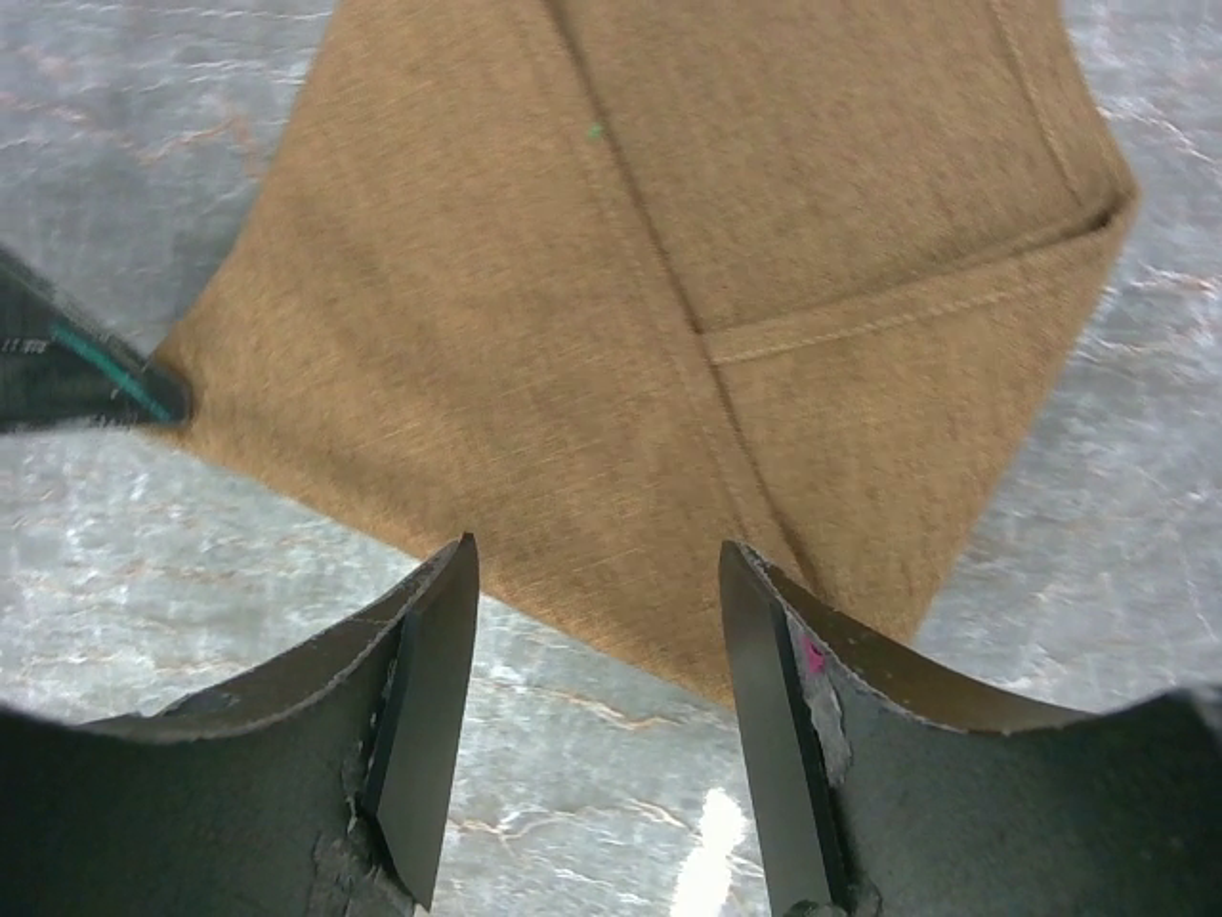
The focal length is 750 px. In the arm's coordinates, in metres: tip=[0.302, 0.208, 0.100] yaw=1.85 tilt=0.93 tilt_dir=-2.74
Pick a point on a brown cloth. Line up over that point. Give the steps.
Brown cloth: pixel (608, 287)
Where the gripper would land: (642, 541)
Offset right in the image ≈ -0.011 m
Offset up in the image ≈ 0.079 m
Image right, in the arm's axes = (cos(yaw), sin(yaw)) = (cos(1.85), sin(1.85)) = (-0.276, 0.961)
Image up, in the arm's axes = (-sin(yaw), cos(yaw)) = (-0.961, -0.276)
Move = offset right * image right + offset up * image up = -0.011 * (-0.276, 0.961) + 0.079 * (-0.961, -0.276) = (-0.073, -0.032) m
Target = tip + move = (0.302, 0.208) + (-0.073, -0.032) = (0.229, 0.176) m
Length of the move = sqrt((-0.073)^2 + (-0.032)^2) = 0.080 m
Already lined up (within 0.02 m)? 0.080 >= 0.02, so no
